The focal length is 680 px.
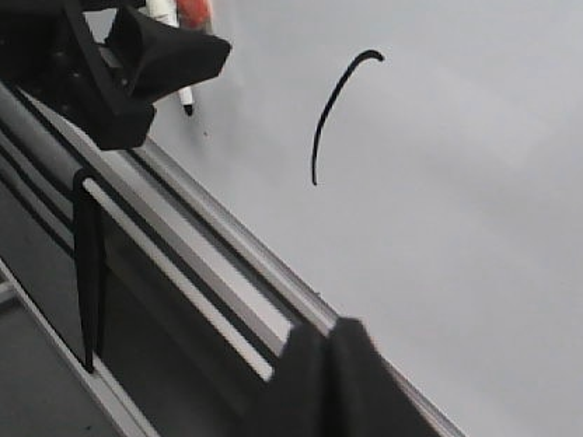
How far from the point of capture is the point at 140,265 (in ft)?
1.901

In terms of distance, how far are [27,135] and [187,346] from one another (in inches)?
9.42

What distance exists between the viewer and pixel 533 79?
231 mm

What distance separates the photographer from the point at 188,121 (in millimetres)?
414

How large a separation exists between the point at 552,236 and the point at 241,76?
0.181 m

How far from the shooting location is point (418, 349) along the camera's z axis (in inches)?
13.19

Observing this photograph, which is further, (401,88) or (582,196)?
(401,88)

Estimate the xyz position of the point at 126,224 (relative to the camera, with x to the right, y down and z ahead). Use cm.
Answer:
(-12.9, 0.5, 55.0)

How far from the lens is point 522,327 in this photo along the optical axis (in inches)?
10.97

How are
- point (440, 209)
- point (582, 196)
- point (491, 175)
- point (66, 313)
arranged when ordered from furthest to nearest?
1. point (66, 313)
2. point (440, 209)
3. point (491, 175)
4. point (582, 196)

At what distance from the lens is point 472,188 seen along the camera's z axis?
27.0 centimetres

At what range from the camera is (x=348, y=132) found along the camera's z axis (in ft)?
1.024

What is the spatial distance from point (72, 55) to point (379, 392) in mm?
221

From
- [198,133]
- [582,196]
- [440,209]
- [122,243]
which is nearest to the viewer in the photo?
[582,196]

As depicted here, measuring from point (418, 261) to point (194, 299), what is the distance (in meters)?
0.243

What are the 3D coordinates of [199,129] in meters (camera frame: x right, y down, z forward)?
(-0.054, -0.053, 0.408)

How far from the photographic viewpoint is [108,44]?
0.927 ft

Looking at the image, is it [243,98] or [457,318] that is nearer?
[457,318]

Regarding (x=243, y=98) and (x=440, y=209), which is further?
(x=243, y=98)

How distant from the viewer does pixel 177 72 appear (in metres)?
0.315

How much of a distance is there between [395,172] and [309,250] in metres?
0.090

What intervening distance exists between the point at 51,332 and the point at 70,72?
622mm

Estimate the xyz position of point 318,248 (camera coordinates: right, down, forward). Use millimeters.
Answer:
(15, 16, 365)
